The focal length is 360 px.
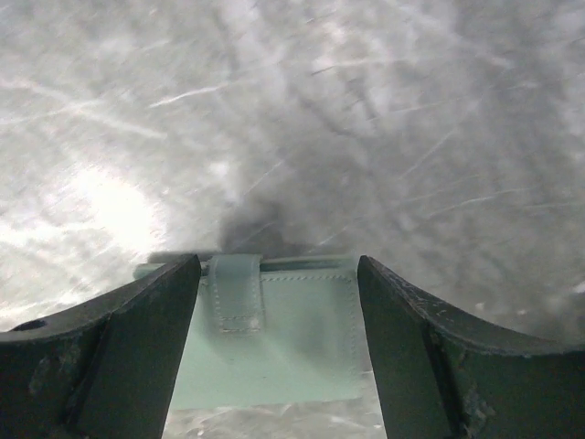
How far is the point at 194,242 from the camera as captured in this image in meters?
0.173

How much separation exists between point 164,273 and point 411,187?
116 millimetres

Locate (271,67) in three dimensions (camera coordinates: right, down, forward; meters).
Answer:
(-0.009, -0.068, 0.156)

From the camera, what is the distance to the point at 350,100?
0.525 feet

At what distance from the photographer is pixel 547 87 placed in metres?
0.161

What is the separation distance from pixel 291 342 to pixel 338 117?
0.104 meters

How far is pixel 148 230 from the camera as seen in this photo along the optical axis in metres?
0.171

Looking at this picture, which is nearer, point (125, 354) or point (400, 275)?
point (125, 354)

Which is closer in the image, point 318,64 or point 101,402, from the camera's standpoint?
point 101,402

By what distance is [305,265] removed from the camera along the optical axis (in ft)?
0.527

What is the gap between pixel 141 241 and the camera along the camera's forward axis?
0.172m

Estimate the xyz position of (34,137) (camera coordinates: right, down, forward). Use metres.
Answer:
(-0.116, -0.038, 0.160)

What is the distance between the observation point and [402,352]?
9.9 centimetres

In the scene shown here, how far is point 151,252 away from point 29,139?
0.074 meters

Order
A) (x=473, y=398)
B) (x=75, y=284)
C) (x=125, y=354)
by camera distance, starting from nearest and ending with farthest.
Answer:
(x=473, y=398)
(x=125, y=354)
(x=75, y=284)

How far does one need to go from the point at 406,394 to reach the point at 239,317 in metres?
0.081

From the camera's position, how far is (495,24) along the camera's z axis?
0.506 ft

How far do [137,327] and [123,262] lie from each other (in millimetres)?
88

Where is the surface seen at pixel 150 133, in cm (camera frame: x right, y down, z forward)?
(-6.4, -4.0, 16.1)

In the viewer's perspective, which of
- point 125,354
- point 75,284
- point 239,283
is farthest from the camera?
point 75,284

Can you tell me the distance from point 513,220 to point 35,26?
9.21 inches

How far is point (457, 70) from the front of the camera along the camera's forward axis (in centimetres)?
15.8

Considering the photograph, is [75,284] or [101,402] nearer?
[101,402]
